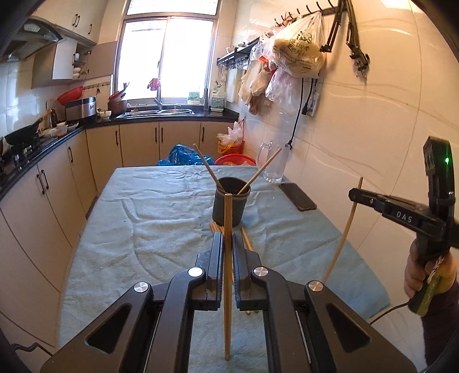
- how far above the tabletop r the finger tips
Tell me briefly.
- The fingertips are 19.9 cm off the tabletop.
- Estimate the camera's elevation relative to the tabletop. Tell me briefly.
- The lens's height over the tabletop is 29.6 cm.
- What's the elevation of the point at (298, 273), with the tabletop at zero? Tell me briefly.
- Relative to the tabletop, the height of the point at (298, 273) is 0.0 cm.
